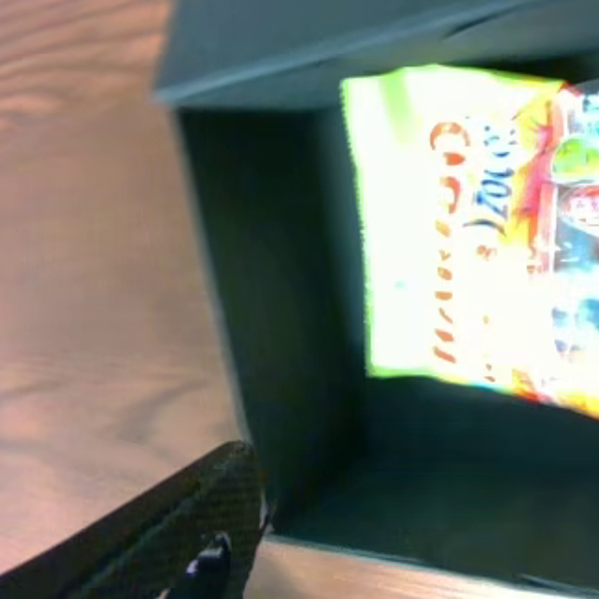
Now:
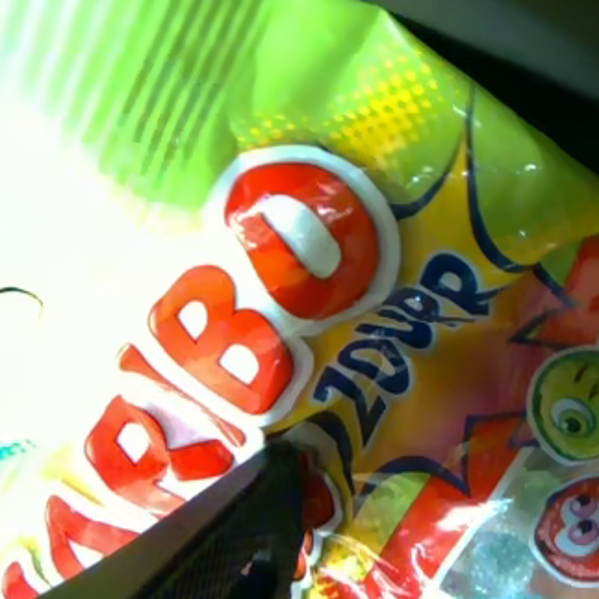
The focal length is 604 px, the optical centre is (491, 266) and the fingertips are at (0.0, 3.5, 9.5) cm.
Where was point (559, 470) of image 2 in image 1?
[570, 190]
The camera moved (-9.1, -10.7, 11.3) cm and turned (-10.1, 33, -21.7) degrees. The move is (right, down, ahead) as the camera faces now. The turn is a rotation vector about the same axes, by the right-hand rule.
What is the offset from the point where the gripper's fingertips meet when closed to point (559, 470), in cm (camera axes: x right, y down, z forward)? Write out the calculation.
In image 1: (570, 190)
Lens distortion: small
With the camera's turn undone = (570, 190) rotated by (10.1, -33, 21.7) degrees = (257, 34)
Shift in y = 34 - 470 = -436 px
Pixels from centre = 34 - 266 = -232 px
Depth = (focal length · move down - pixels from centre · move ahead) / shift = (604 · (-10.7) - (-232) · 11.3) / (-436) = (-6462.8 - (-2621.6)) / (-436) = -3841.2 / (-436) = 8.8 cm
Right of the camera = (x - centre x) · depth / focal length = (559 - 491) · 8.8 / 604 = 1.0 cm
Down from the camera = (y - centre y) · depth / focal length = (470 - 266) · 8.8 / 604 = 3.0 cm
From the fingertips = (right, down, depth) - fingertips = (1.0, 3.0, 8.8) - (0.0, 3.5, 9.5) = (1.0, -0.5, -0.7) cm
Is that point where the fingertips would close? yes
